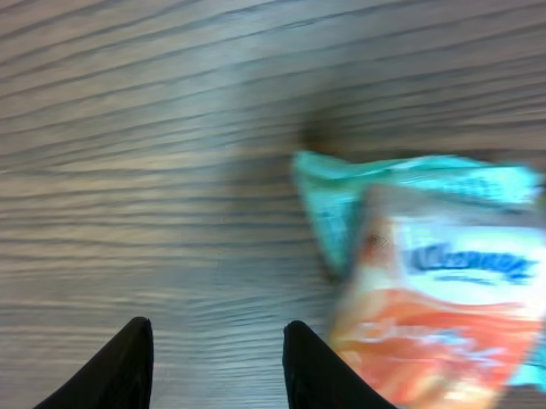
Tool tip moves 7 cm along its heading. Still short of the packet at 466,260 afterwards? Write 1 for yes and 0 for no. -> 0
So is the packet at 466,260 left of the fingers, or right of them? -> Right.
